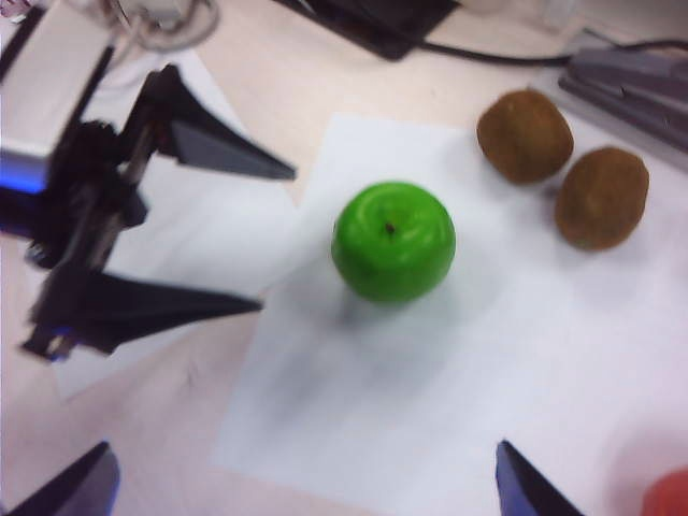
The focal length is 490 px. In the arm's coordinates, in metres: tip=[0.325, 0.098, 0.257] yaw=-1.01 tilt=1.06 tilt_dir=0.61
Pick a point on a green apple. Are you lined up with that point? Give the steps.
Green apple: at (395, 237)
Spot straight below the gripper: (371, 501)
Offset right in the picture: about 0.018 m
Offset up in the picture: about 0.138 m
Picture right, in the arm's axes = (cos(yaw), sin(yaw)) = (cos(-1.01), sin(-1.01)) = (0.532, -0.847)
Picture up, in the arm's axes = (-sin(yaw), cos(yaw)) = (0.847, 0.532)
Move = offset right * picture right + offset up * picture up = 0.018 * (0.532, -0.847) + 0.138 * (0.847, 0.532) = (0.126, 0.058) m
Goal = tip + move = (0.325, 0.098) + (0.126, 0.058) = (0.451, 0.156) m
Distance to move = sqrt(0.126^2 + 0.058^2) = 0.139 m
Lined up (within 0.02 m)? 0.139 >= 0.02, so no
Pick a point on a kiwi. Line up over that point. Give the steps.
Kiwi: at (524, 133)
Spot straight below the gripper: (371, 501)
Offset right in the picture: about 0.109 m
Offset up in the picture: about 0.229 m
Picture right, in the arm's axes = (cos(yaw), sin(yaw)) = (cos(-1.01), sin(-1.01)) = (0.532, -0.847)
Picture up, in the arm's axes = (-sin(yaw), cos(yaw)) = (0.847, 0.532)
Move = offset right * picture right + offset up * picture up = 0.109 * (0.532, -0.847) + 0.229 * (0.847, 0.532) = (0.252, 0.030) m
Goal = tip + move = (0.325, 0.098) + (0.252, 0.030) = (0.577, 0.128) m
Distance to move = sqrt(0.252^2 + 0.030^2) = 0.254 m
Lined up to begin with (within 0.02 m)? 0.254 >= 0.02, so no
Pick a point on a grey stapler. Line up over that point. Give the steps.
Grey stapler: at (641, 86)
Spot straight below the gripper: (371, 501)
Offset right in the picture: about 0.204 m
Offset up in the picture: about 0.280 m
Picture right, in the arm's axes = (cos(yaw), sin(yaw)) = (cos(-1.01), sin(-1.01)) = (0.532, -0.847)
Picture up, in the arm's axes = (-sin(yaw), cos(yaw)) = (0.847, 0.532)
Move = offset right * picture right + offset up * picture up = 0.204 * (0.532, -0.847) + 0.280 * (0.847, 0.532) = (0.346, -0.024) m
Goal = tip + move = (0.325, 0.098) + (0.346, -0.024) = (0.671, 0.074) m
Distance to move = sqrt(0.346^2 + (-0.024)^2) = 0.347 m
Lined up to begin with (within 0.02 m)? 0.347 >= 0.02, so no
